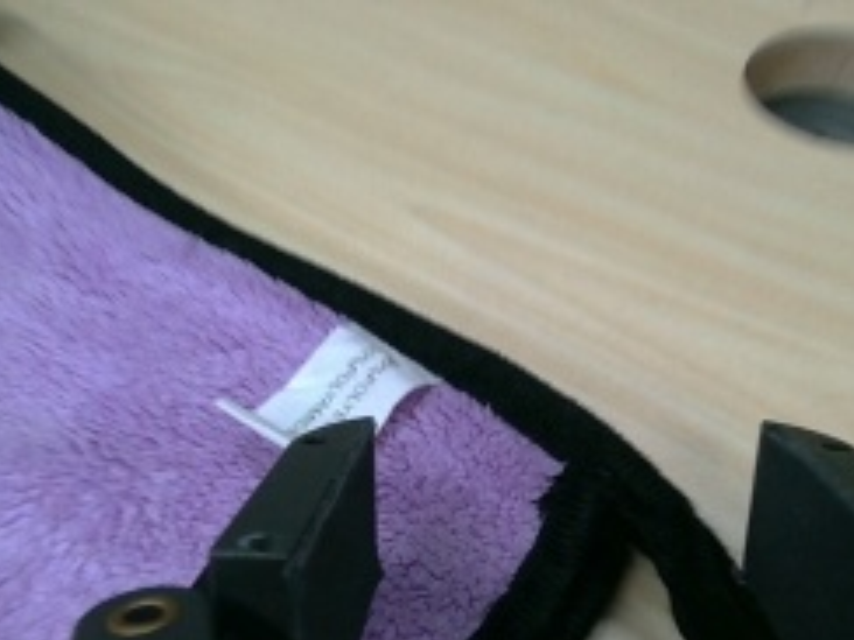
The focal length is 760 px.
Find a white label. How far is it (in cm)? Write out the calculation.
Position in the image: (334, 396)
Opposite edges: (265, 436), (399, 353)
Apparent size = √((399 - 265)² + (436 - 353)²) = 158 px
Real size ≈ 2.7 cm
Distance = focal length · real size / apparent size = 760 · 2.7 / 158 = 13.0 cm
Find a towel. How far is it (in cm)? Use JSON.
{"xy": [12, 403], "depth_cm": 13.2}
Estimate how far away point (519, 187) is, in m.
0.17
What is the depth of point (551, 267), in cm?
15.8
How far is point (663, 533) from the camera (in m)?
0.12
